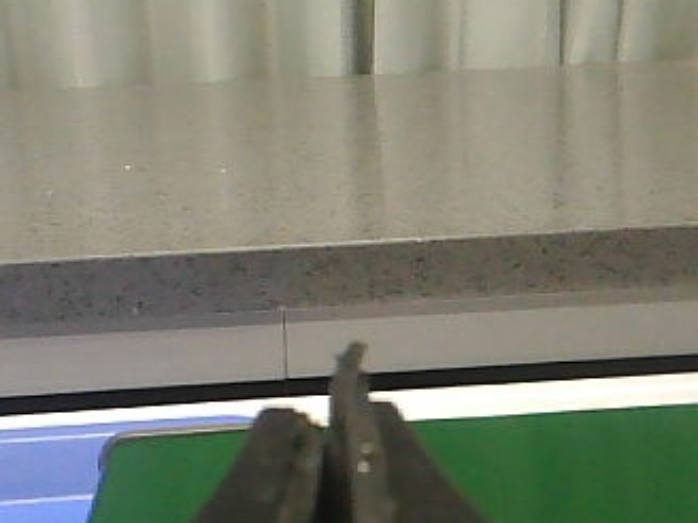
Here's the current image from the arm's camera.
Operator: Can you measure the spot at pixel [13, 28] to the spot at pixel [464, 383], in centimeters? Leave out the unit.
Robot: 81.6
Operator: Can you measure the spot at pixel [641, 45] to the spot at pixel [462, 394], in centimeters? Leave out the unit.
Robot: 76.5
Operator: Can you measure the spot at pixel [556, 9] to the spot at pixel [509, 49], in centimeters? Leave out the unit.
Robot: 7.2
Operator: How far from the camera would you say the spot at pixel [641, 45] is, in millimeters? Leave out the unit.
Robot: 1260
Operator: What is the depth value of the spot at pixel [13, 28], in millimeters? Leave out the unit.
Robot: 1222
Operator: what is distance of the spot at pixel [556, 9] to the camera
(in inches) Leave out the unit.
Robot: 49.1
